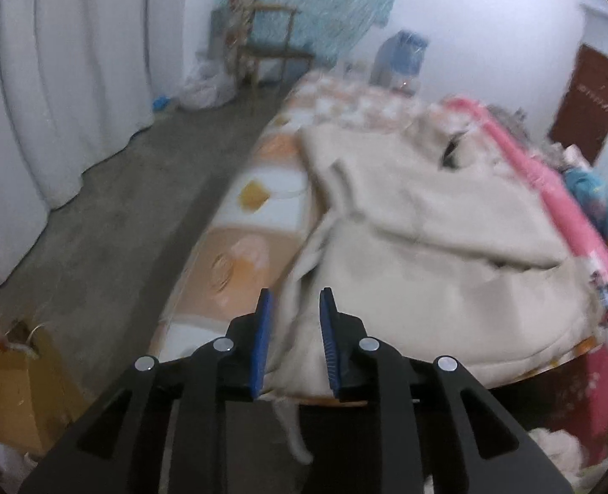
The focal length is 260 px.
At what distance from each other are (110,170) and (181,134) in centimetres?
44.1

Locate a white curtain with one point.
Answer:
(41, 90)

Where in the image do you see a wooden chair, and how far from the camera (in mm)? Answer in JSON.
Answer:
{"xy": [269, 47], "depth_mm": 1268}

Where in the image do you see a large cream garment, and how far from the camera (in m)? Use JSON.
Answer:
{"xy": [443, 259], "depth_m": 0.229}

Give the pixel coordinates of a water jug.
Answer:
(397, 58)

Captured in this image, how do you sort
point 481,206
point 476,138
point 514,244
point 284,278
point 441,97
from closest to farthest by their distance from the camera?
point 284,278 → point 514,244 → point 481,206 → point 476,138 → point 441,97

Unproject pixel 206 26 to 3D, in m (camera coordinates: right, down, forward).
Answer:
(-0.720, -1.631, 1.295)

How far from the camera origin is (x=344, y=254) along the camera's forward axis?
208 mm

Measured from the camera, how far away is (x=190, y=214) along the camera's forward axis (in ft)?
2.88

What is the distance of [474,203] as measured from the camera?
0.30m

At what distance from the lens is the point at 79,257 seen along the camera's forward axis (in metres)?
0.66

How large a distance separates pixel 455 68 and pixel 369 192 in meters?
2.30

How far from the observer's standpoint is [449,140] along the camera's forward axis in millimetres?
364

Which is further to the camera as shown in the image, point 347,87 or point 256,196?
point 347,87

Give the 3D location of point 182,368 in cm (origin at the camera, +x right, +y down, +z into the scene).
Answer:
(-3.8, 3.9, 6.9)

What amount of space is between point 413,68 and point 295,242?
6.896 feet

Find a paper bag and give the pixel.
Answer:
[11, 381]

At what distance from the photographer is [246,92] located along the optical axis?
1.59 m

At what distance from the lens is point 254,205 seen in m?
0.26

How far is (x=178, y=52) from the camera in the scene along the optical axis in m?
1.16

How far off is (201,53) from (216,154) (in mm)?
1086

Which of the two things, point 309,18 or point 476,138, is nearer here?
point 476,138
